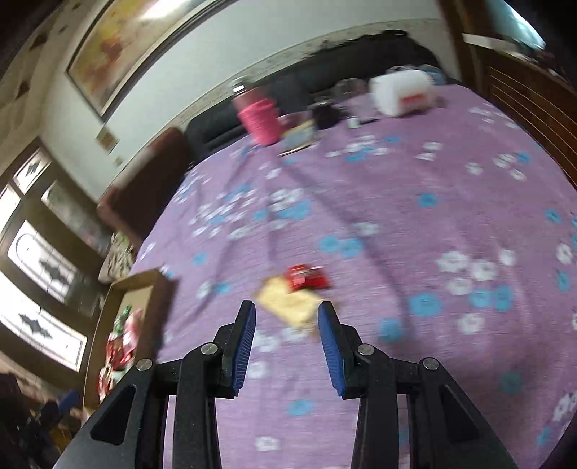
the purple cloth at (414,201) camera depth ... 9 in
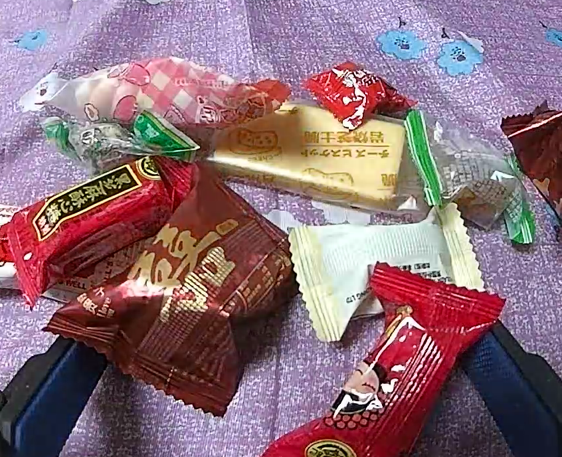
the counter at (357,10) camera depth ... 8 in
